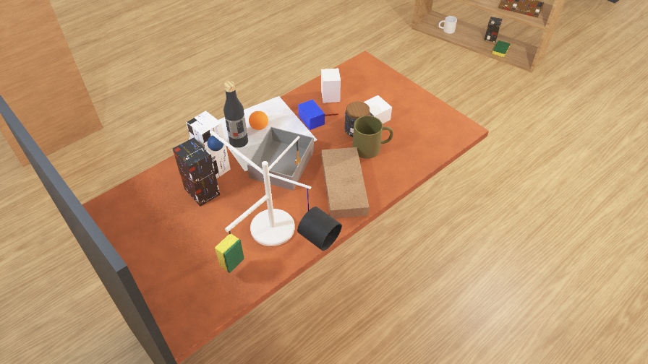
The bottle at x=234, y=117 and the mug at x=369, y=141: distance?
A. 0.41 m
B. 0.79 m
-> A
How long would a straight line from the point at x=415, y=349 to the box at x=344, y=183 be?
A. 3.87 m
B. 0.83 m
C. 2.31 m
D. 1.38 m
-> B
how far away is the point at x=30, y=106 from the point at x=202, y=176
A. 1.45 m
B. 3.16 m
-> A
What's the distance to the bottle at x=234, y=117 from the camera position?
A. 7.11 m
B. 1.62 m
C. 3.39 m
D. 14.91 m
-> B
